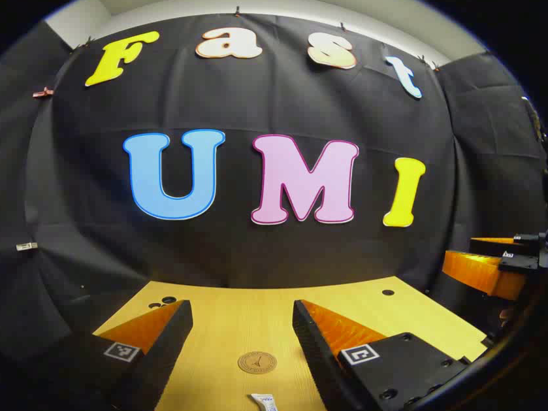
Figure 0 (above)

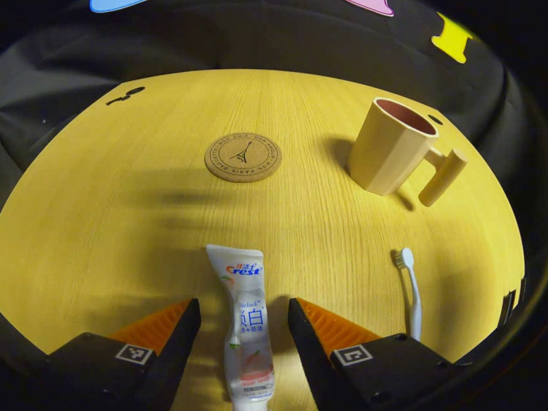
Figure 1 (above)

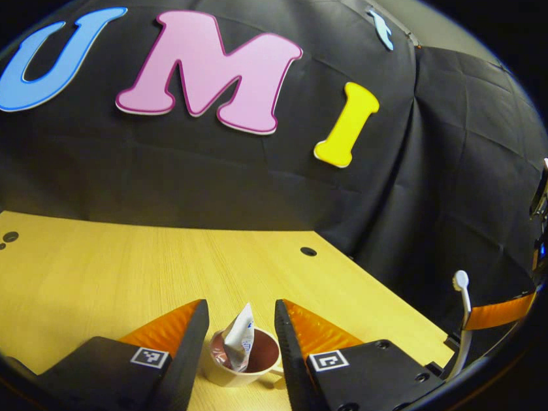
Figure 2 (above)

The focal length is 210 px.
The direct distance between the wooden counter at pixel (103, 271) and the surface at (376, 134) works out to 86.9 cm.
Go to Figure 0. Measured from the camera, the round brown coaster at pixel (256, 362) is 35.5 cm away.
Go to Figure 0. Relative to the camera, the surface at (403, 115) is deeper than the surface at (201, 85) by 9.6 cm.
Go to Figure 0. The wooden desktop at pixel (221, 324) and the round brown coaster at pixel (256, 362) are 18.9 cm apart.
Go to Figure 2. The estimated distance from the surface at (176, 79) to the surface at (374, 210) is 83.6 cm.
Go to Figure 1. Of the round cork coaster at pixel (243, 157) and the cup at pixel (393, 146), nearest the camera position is the cup.
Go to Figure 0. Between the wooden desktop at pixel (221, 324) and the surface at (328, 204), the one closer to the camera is the wooden desktop at pixel (221, 324).
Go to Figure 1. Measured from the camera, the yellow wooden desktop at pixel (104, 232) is 15.5 cm away.
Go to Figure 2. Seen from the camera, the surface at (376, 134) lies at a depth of 63.0 cm.
